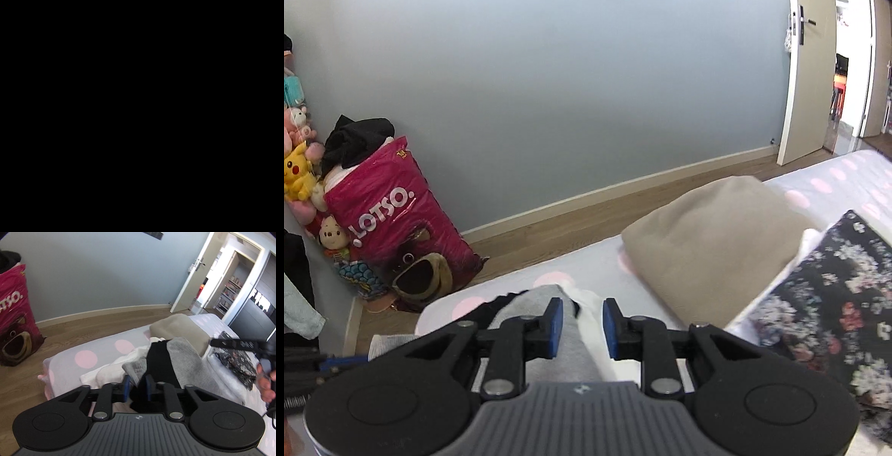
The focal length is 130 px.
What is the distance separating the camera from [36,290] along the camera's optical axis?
2.315ft

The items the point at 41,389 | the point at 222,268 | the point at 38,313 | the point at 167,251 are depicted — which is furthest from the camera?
the point at 222,268

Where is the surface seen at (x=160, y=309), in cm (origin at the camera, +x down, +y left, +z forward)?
(-59.9, -33.3, 195.8)

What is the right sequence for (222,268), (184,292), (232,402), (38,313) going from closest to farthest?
(232,402) → (38,313) → (184,292) → (222,268)

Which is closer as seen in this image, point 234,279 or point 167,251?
point 167,251

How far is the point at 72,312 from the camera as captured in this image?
112.2 cm

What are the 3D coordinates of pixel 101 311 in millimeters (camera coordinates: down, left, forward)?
(-390, 411, 1339)

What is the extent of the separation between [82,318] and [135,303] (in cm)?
71.0

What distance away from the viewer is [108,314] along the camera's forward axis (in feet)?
4.666

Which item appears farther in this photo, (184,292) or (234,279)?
(234,279)

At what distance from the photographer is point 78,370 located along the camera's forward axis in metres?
0.344

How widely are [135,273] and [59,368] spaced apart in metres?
1.249

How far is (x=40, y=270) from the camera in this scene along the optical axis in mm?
619

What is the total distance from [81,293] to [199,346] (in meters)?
1.064

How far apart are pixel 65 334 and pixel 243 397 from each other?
1.278 metres

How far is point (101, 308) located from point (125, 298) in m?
0.311

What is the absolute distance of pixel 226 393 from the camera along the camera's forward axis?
1.190ft

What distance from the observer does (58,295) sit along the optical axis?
89.0 centimetres

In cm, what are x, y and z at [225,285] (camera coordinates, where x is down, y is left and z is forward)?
(-205.1, -286.9, 317.0)

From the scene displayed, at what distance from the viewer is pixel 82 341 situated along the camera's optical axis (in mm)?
1039

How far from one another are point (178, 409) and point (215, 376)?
39.9 cm

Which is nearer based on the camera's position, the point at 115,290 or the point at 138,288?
the point at 115,290

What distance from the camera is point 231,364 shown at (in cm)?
34.4
